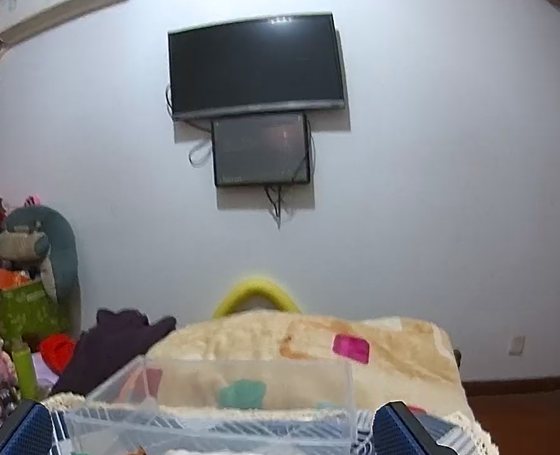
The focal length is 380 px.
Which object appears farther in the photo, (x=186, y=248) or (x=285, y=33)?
(x=186, y=248)

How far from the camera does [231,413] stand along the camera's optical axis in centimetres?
41.3

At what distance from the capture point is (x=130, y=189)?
1.695 meters

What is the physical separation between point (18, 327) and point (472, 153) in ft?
6.949

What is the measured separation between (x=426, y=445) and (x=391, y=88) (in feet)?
5.479

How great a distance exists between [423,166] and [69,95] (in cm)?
171.3

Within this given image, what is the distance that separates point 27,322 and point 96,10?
163.8 centimetres

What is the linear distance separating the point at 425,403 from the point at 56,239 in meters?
1.691

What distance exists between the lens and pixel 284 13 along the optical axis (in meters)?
1.567

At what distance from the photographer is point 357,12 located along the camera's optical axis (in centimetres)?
153.6

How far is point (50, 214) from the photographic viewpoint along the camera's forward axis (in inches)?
65.07

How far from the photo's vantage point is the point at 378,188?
5.206ft

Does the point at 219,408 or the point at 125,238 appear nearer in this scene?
the point at 219,408

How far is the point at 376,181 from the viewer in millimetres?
1585

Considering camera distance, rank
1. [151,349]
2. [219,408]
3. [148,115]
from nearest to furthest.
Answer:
1. [219,408]
2. [151,349]
3. [148,115]

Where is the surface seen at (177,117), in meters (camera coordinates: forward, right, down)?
(1.586, -0.422, -0.490)

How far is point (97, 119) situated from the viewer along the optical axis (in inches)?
66.37

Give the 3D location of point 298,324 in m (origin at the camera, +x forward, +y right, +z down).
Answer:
(0.894, 0.045, 0.228)

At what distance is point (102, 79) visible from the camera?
167.1 cm

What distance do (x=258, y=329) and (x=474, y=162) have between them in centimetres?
125.1

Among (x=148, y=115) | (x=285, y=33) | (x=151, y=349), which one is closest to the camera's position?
(x=151, y=349)

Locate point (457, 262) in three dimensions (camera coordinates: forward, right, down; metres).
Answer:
(1.571, 0.787, 0.120)

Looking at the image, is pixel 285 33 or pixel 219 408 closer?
pixel 219 408
